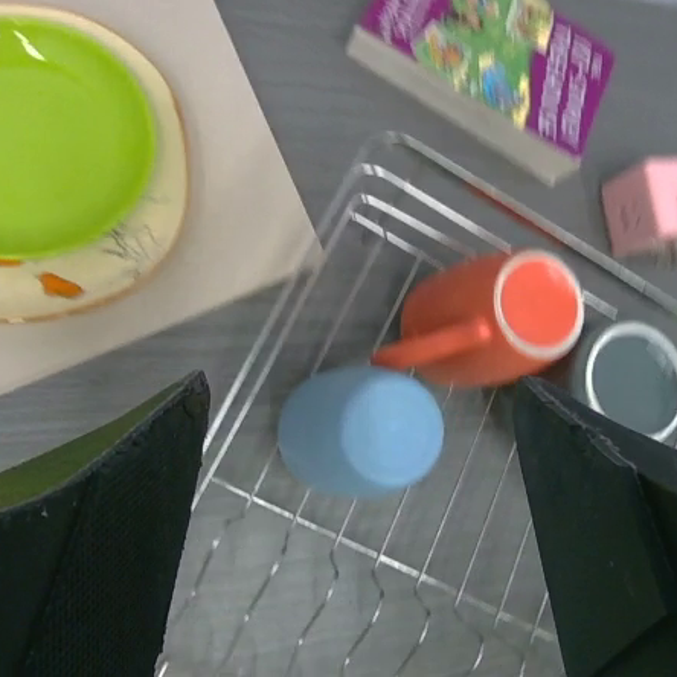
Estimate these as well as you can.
[request] How wide should I open the fingers to get around the light blue mug seen at (360, 429)? Use m.
[reply] The width across the light blue mug seen at (360, 429) works out to 0.062 metres.
[request] Estimate the camera's range to the lime green plate seen at (25, 128). Use m.
[reply] From the look of it, the lime green plate seen at (25, 128) is 0.356 metres from the camera.
[request] Could you work out the distance between the lime green plate seen at (25, 128) and the light blue mug seen at (360, 429)? Use m.
[reply] Measured point to point, the lime green plate seen at (25, 128) and the light blue mug seen at (360, 429) are 0.274 metres apart.
